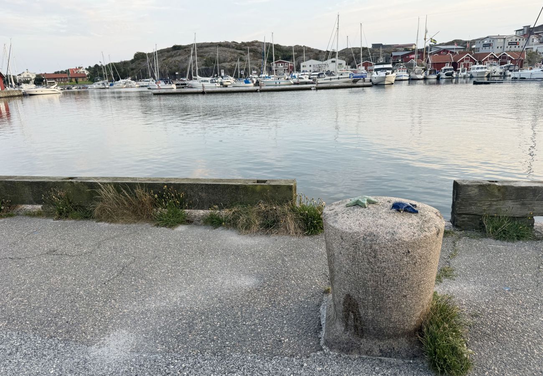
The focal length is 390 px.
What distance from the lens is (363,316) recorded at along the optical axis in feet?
9.59

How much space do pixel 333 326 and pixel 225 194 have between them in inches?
124

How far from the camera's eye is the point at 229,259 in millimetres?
4715

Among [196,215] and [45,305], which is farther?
[196,215]

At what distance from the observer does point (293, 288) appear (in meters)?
4.00

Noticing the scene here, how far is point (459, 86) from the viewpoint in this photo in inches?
2574

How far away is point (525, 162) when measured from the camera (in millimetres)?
12766

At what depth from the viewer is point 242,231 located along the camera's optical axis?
546cm

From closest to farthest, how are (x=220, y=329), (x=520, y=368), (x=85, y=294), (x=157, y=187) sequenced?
(x=520, y=368)
(x=220, y=329)
(x=85, y=294)
(x=157, y=187)

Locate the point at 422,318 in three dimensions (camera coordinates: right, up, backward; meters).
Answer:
(1.18, -1.01, -2.99)

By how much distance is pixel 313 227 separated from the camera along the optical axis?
17.7 feet

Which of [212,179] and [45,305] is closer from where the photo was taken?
[45,305]

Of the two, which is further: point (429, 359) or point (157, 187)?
point (157, 187)

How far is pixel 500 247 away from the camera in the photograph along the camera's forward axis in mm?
4730

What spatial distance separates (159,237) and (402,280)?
3.66 meters

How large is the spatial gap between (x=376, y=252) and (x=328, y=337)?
95 centimetres

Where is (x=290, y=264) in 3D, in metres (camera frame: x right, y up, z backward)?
(0.23, -0.90, -4.52)

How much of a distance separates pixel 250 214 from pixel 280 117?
2358cm

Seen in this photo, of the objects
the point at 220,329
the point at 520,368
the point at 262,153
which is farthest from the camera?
the point at 262,153

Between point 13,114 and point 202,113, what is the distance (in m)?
20.0

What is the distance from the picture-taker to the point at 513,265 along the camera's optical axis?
427 centimetres

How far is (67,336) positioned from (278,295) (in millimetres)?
1923

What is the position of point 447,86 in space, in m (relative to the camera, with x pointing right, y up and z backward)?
(29.62, 17.08, -65.00)
